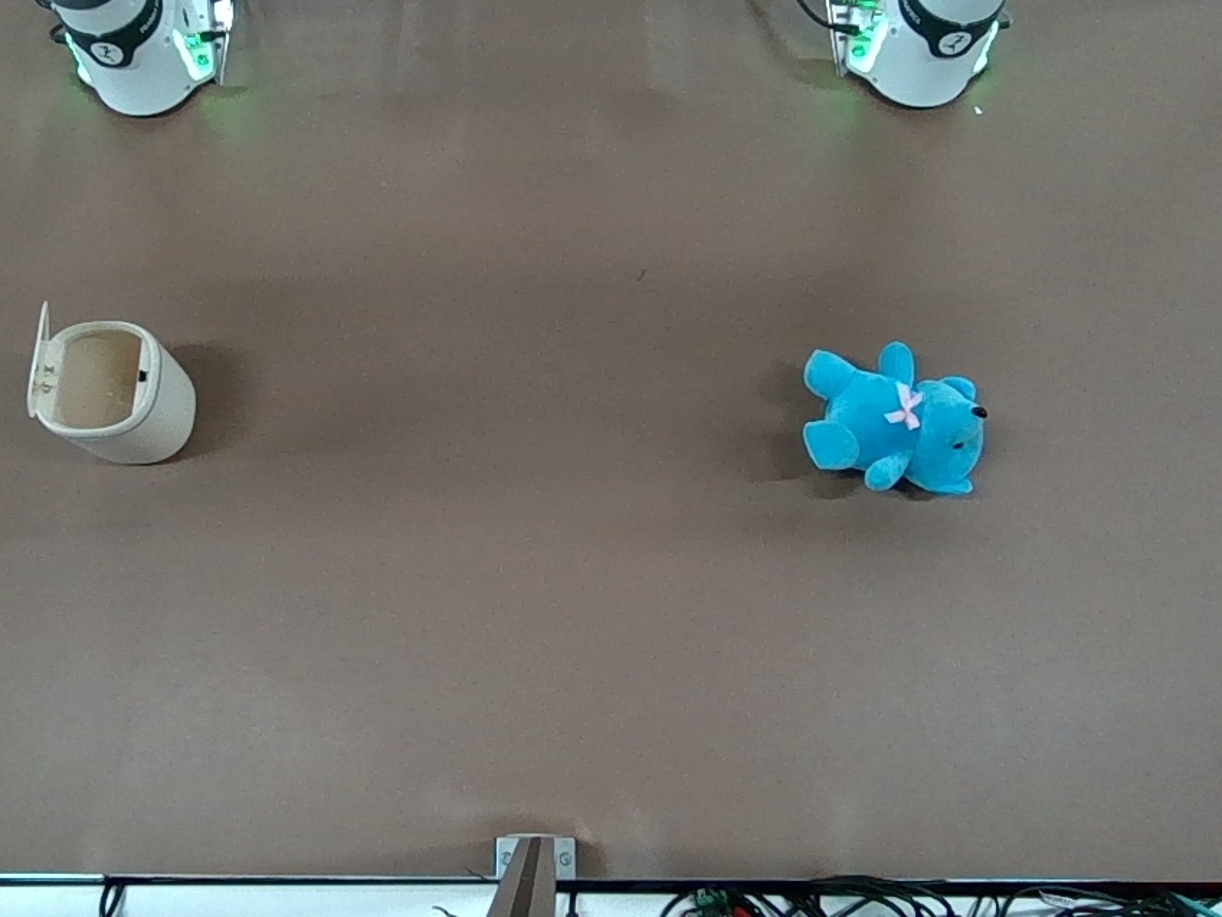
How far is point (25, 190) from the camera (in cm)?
125.5
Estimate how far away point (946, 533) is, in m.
1.073
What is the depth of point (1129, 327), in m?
1.156
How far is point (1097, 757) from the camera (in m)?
0.983
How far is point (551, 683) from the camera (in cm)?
102.2
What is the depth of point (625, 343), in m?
1.161
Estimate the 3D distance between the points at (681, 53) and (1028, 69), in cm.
47.2
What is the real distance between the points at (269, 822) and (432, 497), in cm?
37.8
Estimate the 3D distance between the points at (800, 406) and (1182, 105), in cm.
70.3
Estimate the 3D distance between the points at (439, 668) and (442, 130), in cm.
69.5
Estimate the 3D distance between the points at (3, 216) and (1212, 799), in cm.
155.5
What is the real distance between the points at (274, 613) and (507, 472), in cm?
30.5
